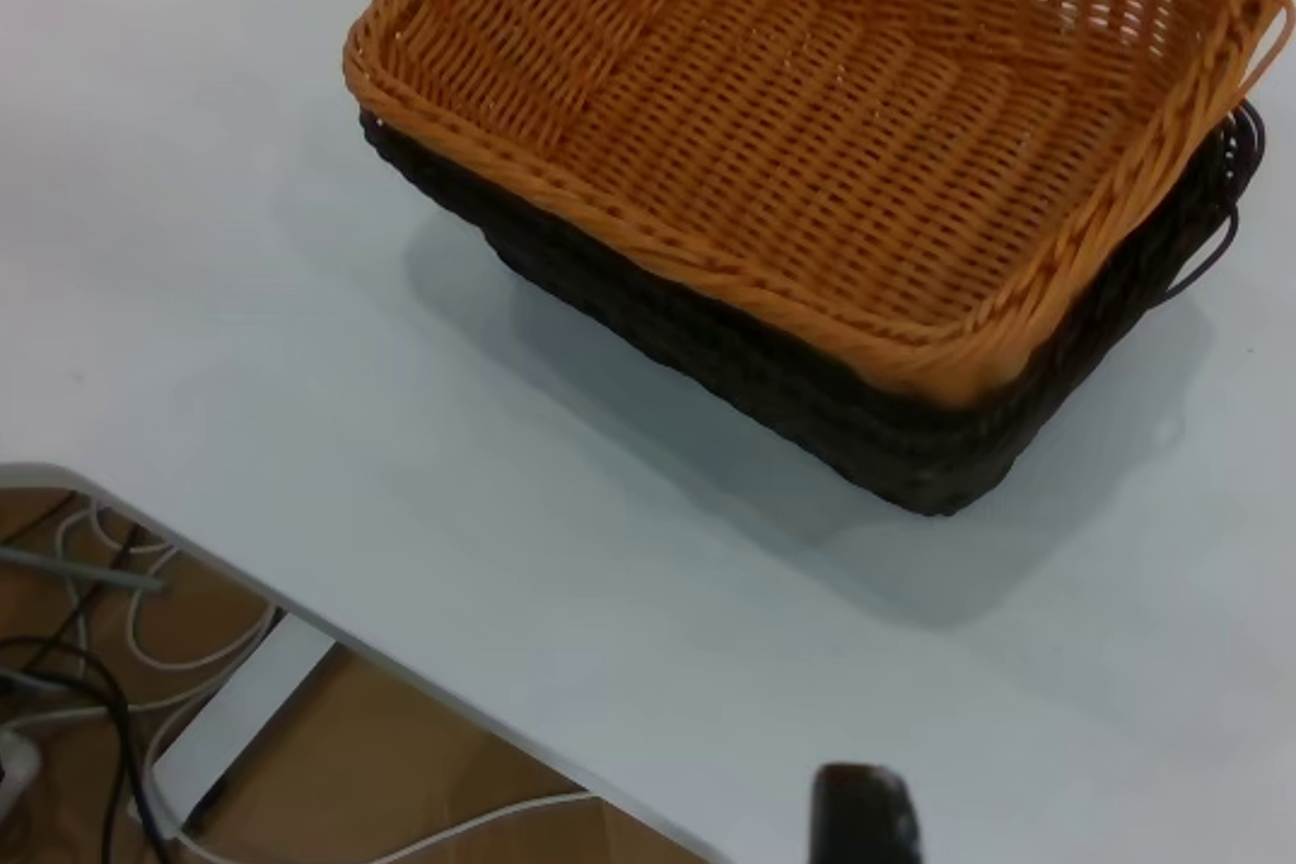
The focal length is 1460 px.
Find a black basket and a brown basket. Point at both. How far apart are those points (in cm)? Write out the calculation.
Black basket: at (932, 459), depth ≈ 45.3 cm
Brown basket: at (872, 109), depth ≈ 57.7 cm
Offset across the image ≈ 13.8 cm
Depth offset = 57.7 - 45.3 = 12.4 cm
Total distance = √(offset across the image² + depth offset²) = √(13.8² + 12.4²) = 18.6 cm
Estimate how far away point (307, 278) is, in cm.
64.7
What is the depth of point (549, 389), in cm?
60.2
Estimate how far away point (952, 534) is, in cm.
54.9
